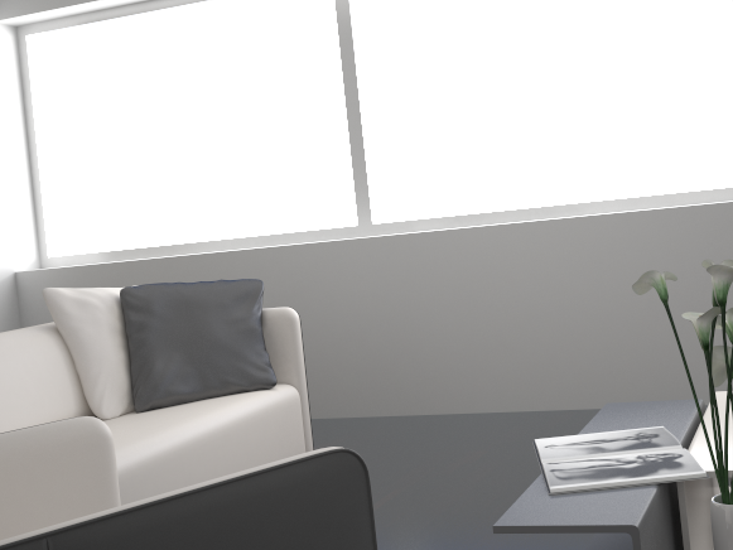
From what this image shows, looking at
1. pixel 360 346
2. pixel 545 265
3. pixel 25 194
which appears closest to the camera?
pixel 545 265

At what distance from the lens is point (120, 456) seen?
323 cm

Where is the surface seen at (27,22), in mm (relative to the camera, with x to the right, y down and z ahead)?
(-1908, -1430, 6332)

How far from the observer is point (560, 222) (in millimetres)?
4987

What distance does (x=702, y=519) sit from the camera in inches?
109

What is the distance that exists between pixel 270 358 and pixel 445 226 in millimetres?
1488

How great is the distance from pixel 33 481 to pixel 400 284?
3.45 metres

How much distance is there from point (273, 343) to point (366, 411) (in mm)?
1326

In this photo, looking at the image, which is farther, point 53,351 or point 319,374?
point 319,374

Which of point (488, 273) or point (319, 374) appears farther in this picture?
point (319, 374)

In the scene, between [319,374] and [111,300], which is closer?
[111,300]

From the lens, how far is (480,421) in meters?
5.03

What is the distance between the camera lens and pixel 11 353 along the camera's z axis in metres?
3.76

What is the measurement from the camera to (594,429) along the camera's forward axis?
308 cm

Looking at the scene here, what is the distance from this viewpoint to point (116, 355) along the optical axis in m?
4.05

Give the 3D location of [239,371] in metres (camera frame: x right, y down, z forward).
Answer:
(-0.46, 0.35, 4.11)

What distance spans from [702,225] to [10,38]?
13.2 ft

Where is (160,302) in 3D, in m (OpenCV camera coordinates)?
(-0.75, 0.10, 4.17)

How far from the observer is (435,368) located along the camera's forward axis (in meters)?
5.31

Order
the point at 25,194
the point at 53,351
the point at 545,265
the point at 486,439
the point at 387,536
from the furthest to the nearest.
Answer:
1. the point at 25,194
2. the point at 545,265
3. the point at 486,439
4. the point at 53,351
5. the point at 387,536

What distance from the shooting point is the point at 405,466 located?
14.2ft

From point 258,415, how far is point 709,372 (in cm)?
199

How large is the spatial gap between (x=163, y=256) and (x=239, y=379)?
7.22 ft
